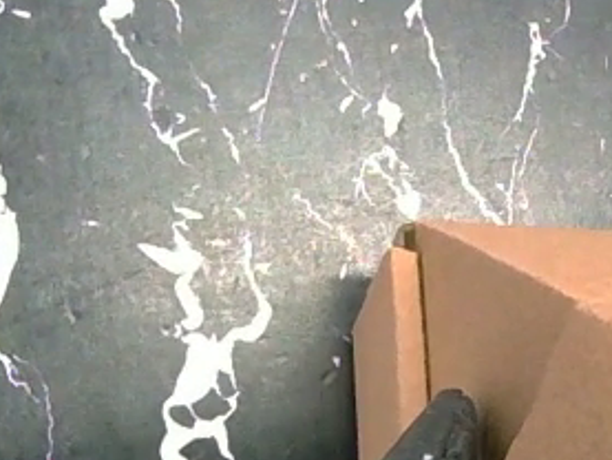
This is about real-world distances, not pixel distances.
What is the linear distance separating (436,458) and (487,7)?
0.166 meters

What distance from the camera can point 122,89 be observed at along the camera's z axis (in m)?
0.236

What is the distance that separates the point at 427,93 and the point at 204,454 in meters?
0.103

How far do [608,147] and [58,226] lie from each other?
13.8 cm

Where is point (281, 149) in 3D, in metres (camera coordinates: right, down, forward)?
(-0.004, -0.019, 0.238)

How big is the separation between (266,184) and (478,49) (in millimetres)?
66

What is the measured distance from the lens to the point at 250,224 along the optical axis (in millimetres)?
235

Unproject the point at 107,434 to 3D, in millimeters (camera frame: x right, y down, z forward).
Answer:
(-43, 46, 224)

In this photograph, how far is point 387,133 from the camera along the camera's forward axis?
0.795 feet

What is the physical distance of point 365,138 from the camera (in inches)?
9.51

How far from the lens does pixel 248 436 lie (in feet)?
0.745

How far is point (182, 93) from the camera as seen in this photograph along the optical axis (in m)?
0.237

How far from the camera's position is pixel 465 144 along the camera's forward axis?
24.5 centimetres

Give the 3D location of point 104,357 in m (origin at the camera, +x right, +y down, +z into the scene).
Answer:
(-0.043, 0.029, 0.226)

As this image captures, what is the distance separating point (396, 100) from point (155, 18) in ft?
0.193

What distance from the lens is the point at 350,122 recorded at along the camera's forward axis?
9.50 inches

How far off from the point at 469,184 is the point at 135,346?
89 millimetres

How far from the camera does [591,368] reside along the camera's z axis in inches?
3.61
